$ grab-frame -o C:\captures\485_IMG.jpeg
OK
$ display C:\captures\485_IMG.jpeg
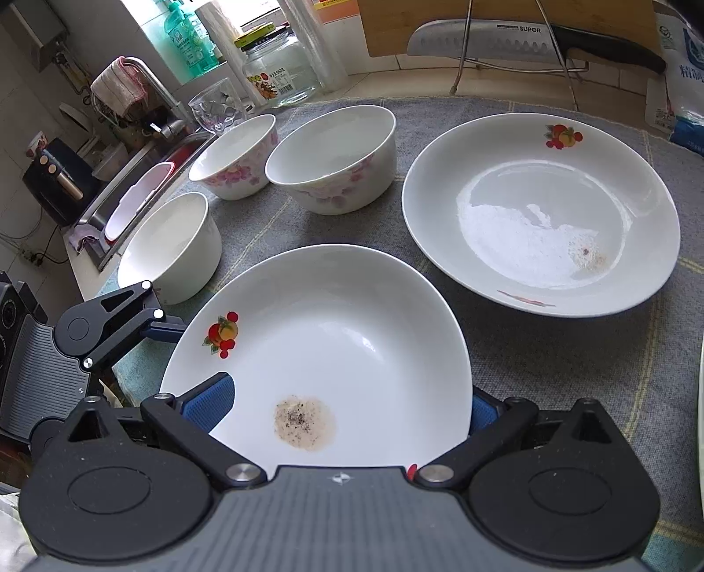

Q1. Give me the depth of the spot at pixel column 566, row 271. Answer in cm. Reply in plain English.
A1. From the lens, the spot at pixel column 566, row 271 is about 15.1 centimeters away.

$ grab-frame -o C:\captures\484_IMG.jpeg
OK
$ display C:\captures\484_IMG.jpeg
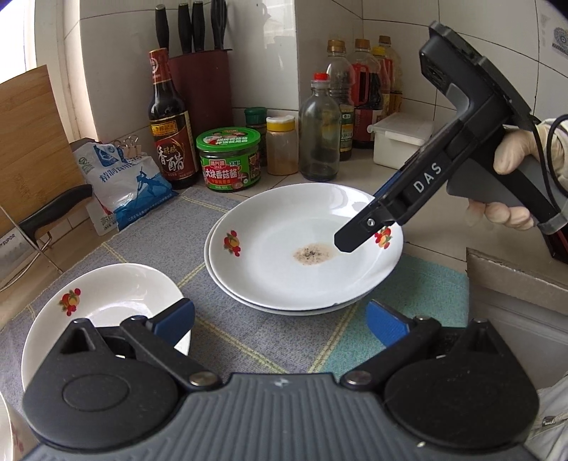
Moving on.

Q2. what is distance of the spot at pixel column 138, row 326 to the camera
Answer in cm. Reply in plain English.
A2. In camera coordinates, the spot at pixel column 138, row 326 has a depth of 8.5 centimeters.

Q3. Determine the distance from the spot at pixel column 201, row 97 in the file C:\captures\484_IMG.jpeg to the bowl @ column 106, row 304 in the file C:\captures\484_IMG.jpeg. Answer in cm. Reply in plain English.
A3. Measured in 3D, the distance from the spot at pixel column 201, row 97 in the file C:\captures\484_IMG.jpeg to the bowl @ column 106, row 304 in the file C:\captures\484_IMG.jpeg is 36.0 centimeters.

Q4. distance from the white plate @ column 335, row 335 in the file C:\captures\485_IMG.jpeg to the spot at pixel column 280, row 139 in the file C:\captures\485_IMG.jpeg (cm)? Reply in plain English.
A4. The white plate @ column 335, row 335 in the file C:\captures\485_IMG.jpeg and the spot at pixel column 280, row 139 in the file C:\captures\485_IMG.jpeg sit about 32.2 centimeters from each other.

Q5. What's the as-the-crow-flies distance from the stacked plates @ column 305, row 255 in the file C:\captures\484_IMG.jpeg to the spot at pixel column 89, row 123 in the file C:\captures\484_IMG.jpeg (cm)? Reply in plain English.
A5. The 3D distance between the stacked plates @ column 305, row 255 in the file C:\captures\484_IMG.jpeg and the spot at pixel column 89, row 123 in the file C:\captures\484_IMG.jpeg comes to 42.8 centimeters.

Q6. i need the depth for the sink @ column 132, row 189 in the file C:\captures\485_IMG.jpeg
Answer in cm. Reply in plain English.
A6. The photo places the sink @ column 132, row 189 in the file C:\captures\485_IMG.jpeg at a depth of 62.0 centimeters.

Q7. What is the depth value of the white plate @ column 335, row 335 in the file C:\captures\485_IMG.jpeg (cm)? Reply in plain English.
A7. Relative to the camera, the white plate @ column 335, row 335 in the file C:\captures\485_IMG.jpeg sits at a depth of 17.2 centimeters.

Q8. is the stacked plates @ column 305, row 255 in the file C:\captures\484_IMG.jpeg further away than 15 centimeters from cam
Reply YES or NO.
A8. YES.

